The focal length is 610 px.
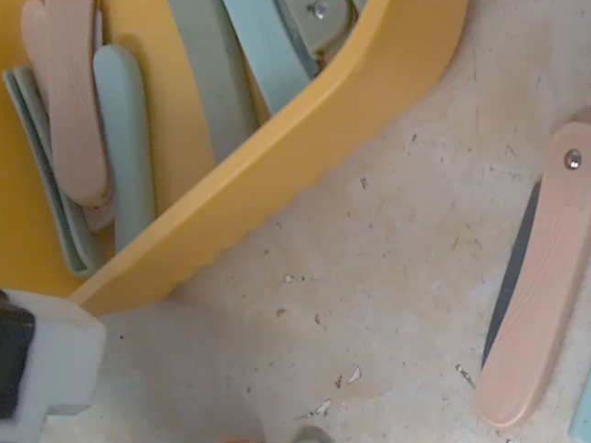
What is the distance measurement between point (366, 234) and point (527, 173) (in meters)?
0.068

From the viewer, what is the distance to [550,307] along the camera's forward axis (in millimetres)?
187

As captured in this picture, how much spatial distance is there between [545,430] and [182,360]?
179mm

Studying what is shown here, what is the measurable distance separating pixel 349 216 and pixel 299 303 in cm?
4.3

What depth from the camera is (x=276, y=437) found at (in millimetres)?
274

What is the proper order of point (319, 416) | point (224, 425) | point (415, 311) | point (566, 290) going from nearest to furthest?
1. point (566, 290)
2. point (415, 311)
3. point (319, 416)
4. point (224, 425)

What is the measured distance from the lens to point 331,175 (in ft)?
0.833

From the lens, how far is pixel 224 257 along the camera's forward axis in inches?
11.45

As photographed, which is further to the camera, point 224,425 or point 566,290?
point 224,425

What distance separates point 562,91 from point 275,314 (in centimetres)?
14.5

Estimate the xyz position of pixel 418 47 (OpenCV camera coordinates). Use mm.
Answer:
(37, -46, 187)

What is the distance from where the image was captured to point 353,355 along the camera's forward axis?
0.248 m

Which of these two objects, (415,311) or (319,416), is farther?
(319,416)

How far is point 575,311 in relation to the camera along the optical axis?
189 mm

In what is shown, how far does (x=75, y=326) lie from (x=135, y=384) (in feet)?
0.476

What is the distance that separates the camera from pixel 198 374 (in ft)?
0.995

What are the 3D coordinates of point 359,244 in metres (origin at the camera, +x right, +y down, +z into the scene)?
(0.026, 0.009, 0.246)

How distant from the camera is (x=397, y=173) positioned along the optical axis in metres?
0.234

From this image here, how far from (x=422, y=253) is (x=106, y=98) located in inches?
6.16

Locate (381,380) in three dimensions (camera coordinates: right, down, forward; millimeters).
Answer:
(34, 59, 239)

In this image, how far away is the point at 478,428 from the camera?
0.697 ft

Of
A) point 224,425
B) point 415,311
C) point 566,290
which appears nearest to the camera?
point 566,290
